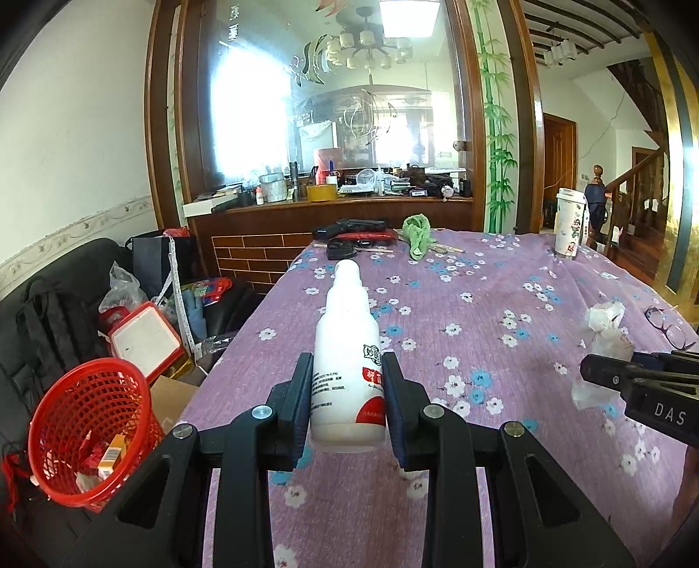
### What's the z-distance of the white plastic bottle at x=347, y=350 from the camera?
a. 62 millimetres b. 104 millimetres
b

### whats closer to the camera the cluttered counter at x=349, y=210 or the red-rimmed tray at x=143, y=337
a. the red-rimmed tray b. the cluttered counter
a

### how far away is pixel x=517, y=97 from the camera in this shot
a. 375 millimetres b. 712 millimetres c. 104 millimetres d. 197 millimetres
b

